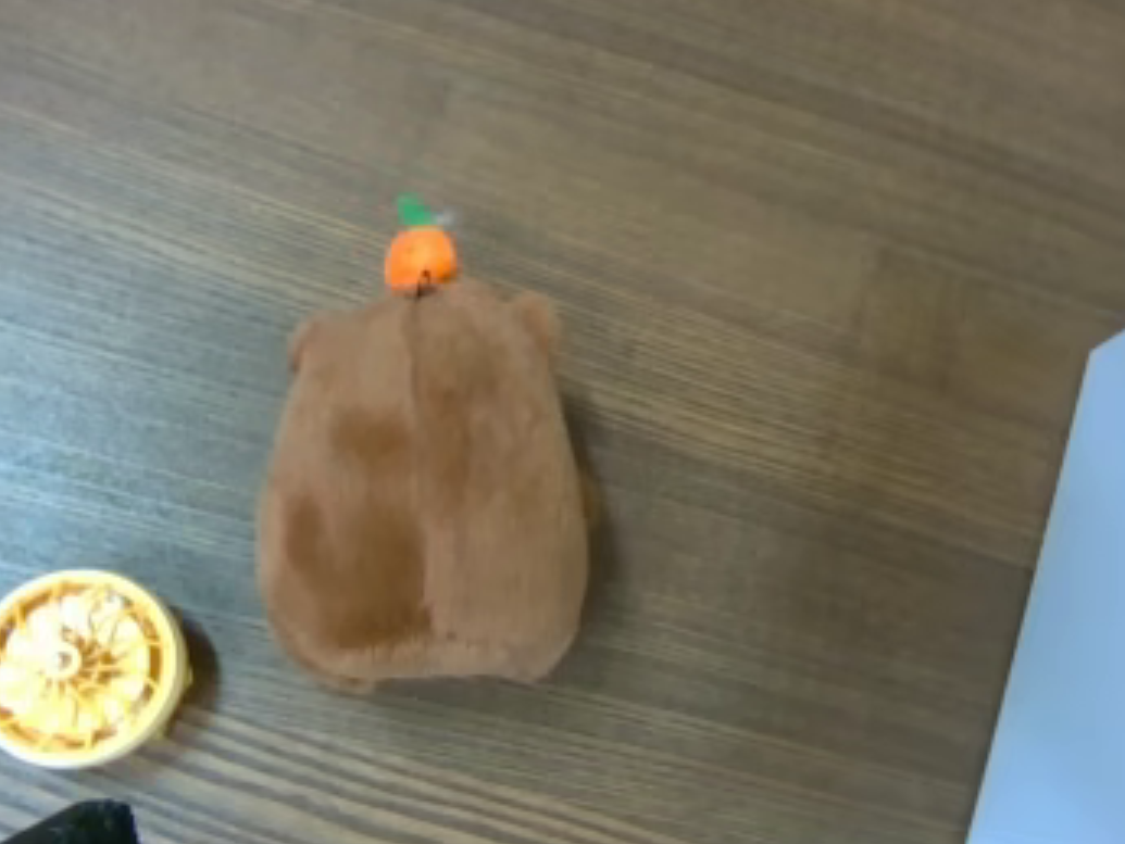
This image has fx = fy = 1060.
### Estimate the distance from the camera to the brown plush toy. [cm]
~24.9 cm

### Estimate the distance that separates the brown plush toy @ column 425, row 513 and the small yellow disc @ column 76, row 672. [cm]
~10.6 cm

### Let me know whether the brown plush toy exceeds 15 cm in width. (Y/N)
N

